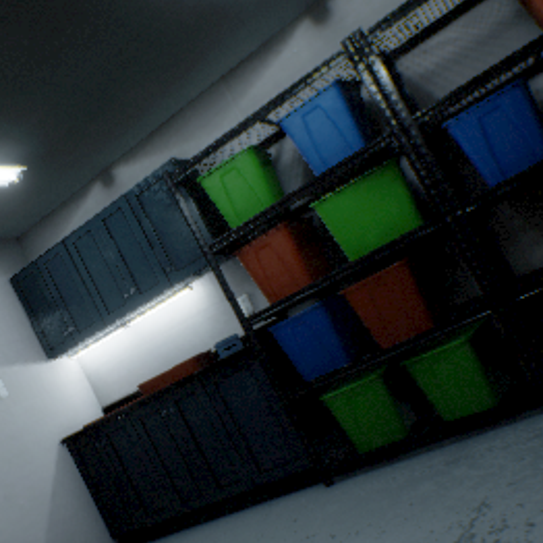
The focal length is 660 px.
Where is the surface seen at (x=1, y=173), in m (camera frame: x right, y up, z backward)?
(-1.56, 0.57, -3.64)

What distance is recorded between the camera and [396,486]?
3.22 meters

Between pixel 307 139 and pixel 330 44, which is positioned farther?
pixel 330 44

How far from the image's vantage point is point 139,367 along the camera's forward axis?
15.6ft

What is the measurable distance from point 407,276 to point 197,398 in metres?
1.40

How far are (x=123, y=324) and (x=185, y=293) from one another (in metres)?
0.56

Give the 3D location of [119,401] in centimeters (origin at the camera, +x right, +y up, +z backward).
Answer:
(-115, -98, -483)

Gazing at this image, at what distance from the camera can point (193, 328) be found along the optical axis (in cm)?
459

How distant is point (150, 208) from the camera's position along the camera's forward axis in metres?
4.26

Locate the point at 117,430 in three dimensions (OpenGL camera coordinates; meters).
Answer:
(-1.03, -1.05, -4.23)

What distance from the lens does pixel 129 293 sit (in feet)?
14.3

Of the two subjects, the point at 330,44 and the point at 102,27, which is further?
the point at 330,44

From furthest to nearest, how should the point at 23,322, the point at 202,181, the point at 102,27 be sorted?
the point at 23,322 → the point at 202,181 → the point at 102,27

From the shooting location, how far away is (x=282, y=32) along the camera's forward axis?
4.22 metres

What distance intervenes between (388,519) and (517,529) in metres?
0.67

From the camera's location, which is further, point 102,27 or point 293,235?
point 293,235

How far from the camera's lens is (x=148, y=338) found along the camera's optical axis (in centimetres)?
471

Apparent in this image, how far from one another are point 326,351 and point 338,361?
3.3 inches

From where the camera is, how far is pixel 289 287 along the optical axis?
3799mm

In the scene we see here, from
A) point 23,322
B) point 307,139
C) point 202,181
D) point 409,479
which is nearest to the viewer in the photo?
point 409,479

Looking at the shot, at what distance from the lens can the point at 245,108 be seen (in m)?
4.33

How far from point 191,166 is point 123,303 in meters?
1.12

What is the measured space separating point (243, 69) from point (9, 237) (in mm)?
2136
